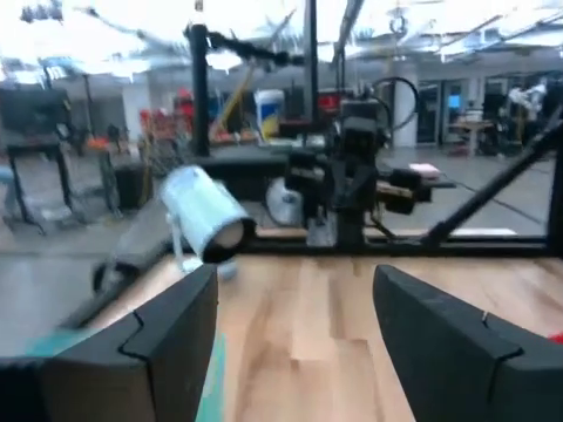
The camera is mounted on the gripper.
Compute the depth of the surface at 182,198 in camera coordinates. (Unit: meters) Number only.
0.63
Say how far the surface at 146,326 is from the surface at 521,333. (Unit: meters) Number only.
0.07
What is the depth value of the surface at 39,102? (Unit: meters) Number only.
4.04
Where along the depth axis is the surface at 521,333, counting from the camera? (Unit: meters) Number only.
0.07
Depth reading at the surface at 474,28? (Unit: meters) Number only.
3.70
